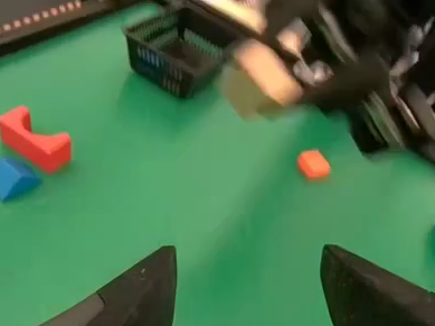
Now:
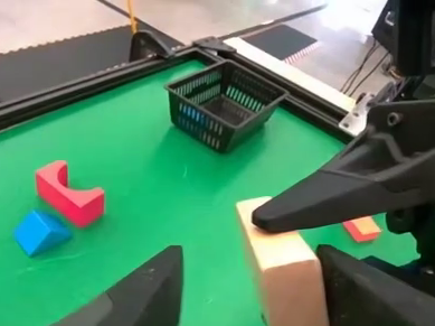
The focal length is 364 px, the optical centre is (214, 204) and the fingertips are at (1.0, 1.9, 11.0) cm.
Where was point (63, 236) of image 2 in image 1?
[33, 182]
